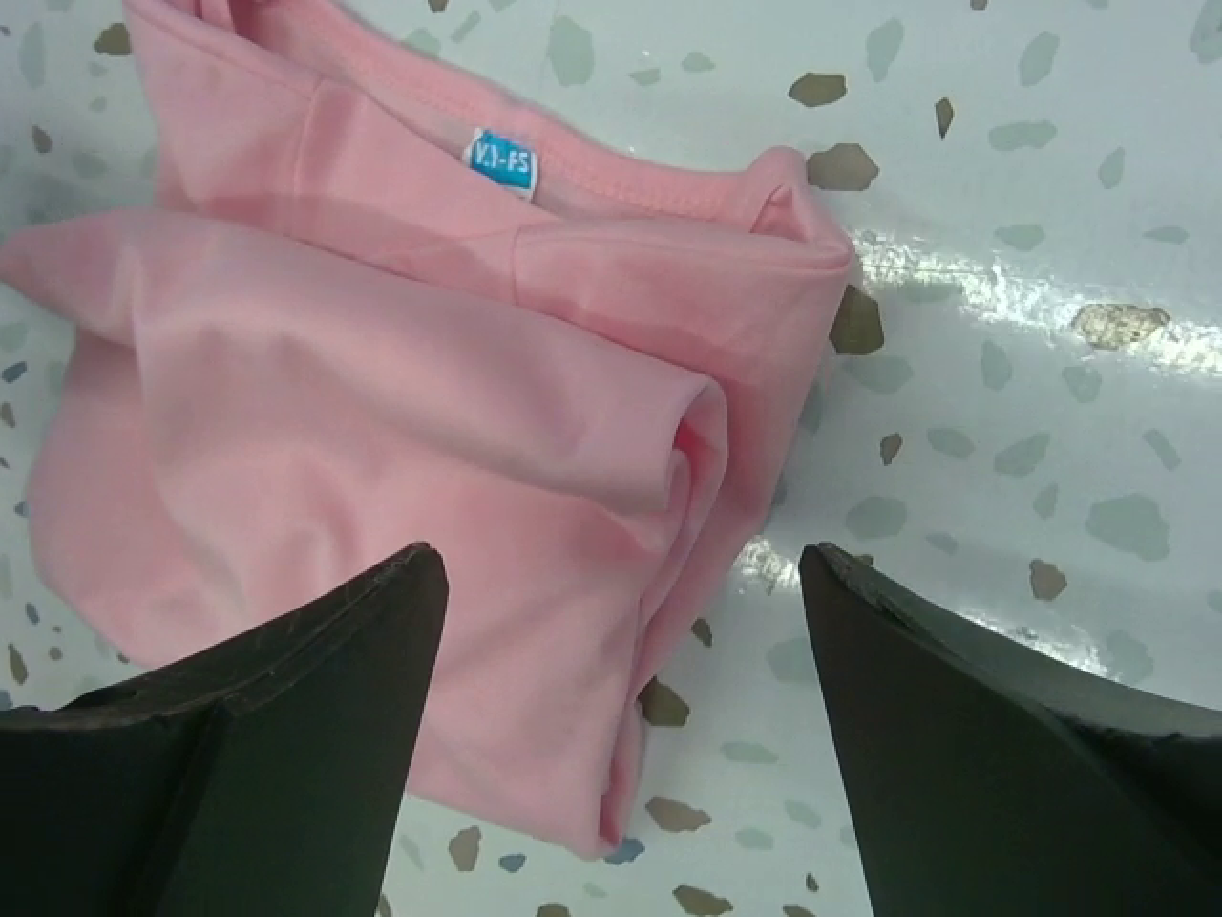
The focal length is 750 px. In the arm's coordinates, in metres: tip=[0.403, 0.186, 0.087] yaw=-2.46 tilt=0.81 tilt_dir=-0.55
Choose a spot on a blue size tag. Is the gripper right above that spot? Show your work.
Blue size tag: pixel (510, 163)
Where the gripper would land: (675, 523)
Offset right in the picture ≈ -0.058 m
Offset up in the picture ≈ 0.098 m
Picture right, in the arm's axes = (cos(yaw), sin(yaw)) = (cos(-2.46), sin(-2.46)) = (-0.777, -0.630)
Picture up, in the arm's axes = (-sin(yaw), cos(yaw)) = (0.630, -0.777)
Move = offset right × picture right + offset up × picture up = -0.058 × (-0.777, -0.630) + 0.098 × (0.630, -0.777) = (0.107, -0.040) m
Target = tip + move = (0.403, 0.186) + (0.107, -0.040) = (0.510, 0.146) m
Distance to move = √(0.107² + (-0.040)²) = 0.114 m
Lined up (within 0.02 m)? 0.114 ≥ 0.02, so no
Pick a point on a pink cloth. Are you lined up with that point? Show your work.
Pink cloth: pixel (350, 354)
Where the gripper would land: (675, 523)
Offset right in the picture ≈ -0.075 m
Offset up in the picture ≈ 0.041 m
Picture right, in the arm's axes = (cos(yaw), sin(yaw)) = (cos(-2.46), sin(-2.46)) = (-0.777, -0.630)
Picture up, in the arm's axes = (-sin(yaw), cos(yaw)) = (0.630, -0.777)
Move = offset right × picture right + offset up × picture up = -0.075 × (-0.777, -0.630) + 0.041 × (0.630, -0.777) = (0.084, 0.015) m
Target = tip + move = (0.403, 0.186) + (0.084, 0.015) = (0.487, 0.201) m
Distance to move = √(0.084² + 0.015²) = 0.085 m
Lined up (within 0.02 m)? 0.085 ≥ 0.02, so no
